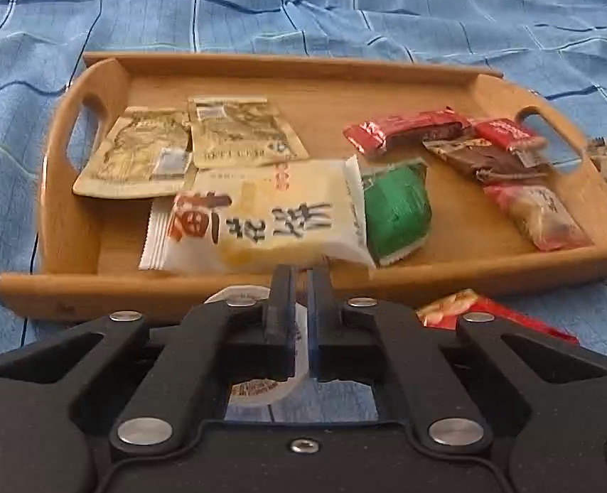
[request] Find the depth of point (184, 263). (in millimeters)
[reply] 233 millimeters.
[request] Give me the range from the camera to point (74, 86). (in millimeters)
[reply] 312 millimeters.
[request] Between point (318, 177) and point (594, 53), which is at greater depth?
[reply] Point (594, 53).
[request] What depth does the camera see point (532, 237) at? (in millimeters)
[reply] 288 millimeters.
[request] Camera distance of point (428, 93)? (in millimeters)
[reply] 434 millimeters.
